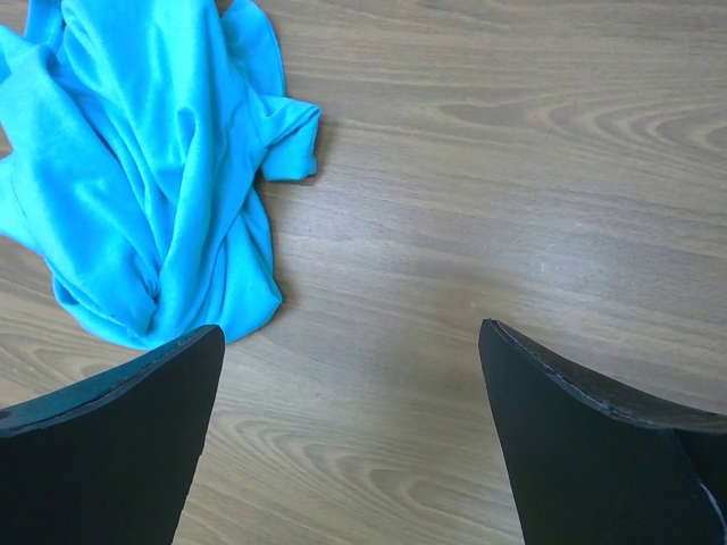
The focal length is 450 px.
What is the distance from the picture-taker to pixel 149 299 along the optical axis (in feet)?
0.825

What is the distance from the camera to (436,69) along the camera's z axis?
0.817 ft

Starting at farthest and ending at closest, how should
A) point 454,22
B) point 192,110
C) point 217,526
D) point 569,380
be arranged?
1. point 217,526
2. point 454,22
3. point 192,110
4. point 569,380

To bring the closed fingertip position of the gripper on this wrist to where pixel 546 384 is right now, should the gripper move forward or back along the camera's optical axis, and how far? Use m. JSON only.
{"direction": "back", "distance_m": 0.053}

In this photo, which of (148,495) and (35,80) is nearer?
(148,495)

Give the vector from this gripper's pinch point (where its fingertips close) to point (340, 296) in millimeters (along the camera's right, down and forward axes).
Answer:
(-10, -7, 112)

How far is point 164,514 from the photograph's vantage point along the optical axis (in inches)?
4.17

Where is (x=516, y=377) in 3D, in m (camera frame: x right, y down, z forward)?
(0.039, 0.026, 0.115)

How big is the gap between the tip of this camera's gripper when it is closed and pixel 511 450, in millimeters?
60

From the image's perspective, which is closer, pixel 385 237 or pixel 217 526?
pixel 385 237

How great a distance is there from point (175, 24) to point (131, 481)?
0.781 feet

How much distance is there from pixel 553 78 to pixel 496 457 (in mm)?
201

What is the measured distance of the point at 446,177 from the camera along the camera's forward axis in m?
0.246

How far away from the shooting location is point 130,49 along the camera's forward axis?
238 mm

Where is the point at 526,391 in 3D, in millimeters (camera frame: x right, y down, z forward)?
(39, 28, 108)

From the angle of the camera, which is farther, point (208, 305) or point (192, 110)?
point (208, 305)

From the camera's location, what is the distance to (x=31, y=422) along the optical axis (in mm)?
71

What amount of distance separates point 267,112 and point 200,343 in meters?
0.164

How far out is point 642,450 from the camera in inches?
2.45

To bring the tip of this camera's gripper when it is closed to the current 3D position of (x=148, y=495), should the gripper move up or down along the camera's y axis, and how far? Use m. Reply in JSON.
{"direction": "down", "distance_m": 0.030}

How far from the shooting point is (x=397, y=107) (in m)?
0.255

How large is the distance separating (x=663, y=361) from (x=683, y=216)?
0.071 meters

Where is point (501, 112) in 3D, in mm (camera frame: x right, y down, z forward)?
(73, -87, 239)

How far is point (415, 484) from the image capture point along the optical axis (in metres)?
0.247

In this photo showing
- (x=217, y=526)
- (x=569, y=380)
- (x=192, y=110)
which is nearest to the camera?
(x=569, y=380)

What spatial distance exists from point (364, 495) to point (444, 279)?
0.430 ft

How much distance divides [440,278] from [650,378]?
11.4 cm
